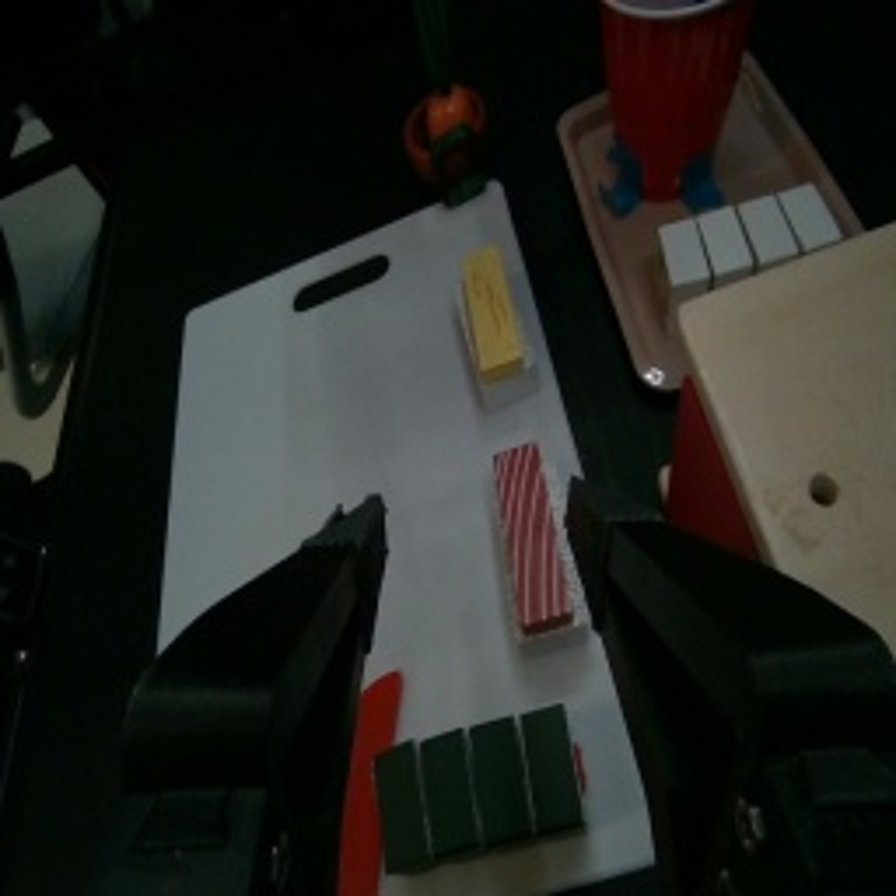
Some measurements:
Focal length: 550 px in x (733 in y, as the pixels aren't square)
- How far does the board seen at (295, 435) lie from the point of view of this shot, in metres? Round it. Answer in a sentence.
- The estimated depth of the board seen at (295, 435) from the camera is 0.38 metres.
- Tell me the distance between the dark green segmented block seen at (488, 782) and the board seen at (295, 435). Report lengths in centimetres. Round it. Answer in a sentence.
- Between the dark green segmented block seen at (488, 782) and the board seen at (295, 435), the distance is 22 centimetres.
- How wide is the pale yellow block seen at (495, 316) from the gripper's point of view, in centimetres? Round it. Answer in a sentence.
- From the image, the width of the pale yellow block seen at (495, 316) is estimated at 3 centimetres.
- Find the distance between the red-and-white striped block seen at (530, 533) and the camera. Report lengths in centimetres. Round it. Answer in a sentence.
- Measured from the camera, the red-and-white striped block seen at (530, 533) is 28 centimetres away.
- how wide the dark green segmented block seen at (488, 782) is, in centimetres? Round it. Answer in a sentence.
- The dark green segmented block seen at (488, 782) is roughly 2 centimetres across.
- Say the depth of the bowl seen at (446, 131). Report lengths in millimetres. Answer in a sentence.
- The distance from the camera to the bowl seen at (446, 131) is 411 millimetres.
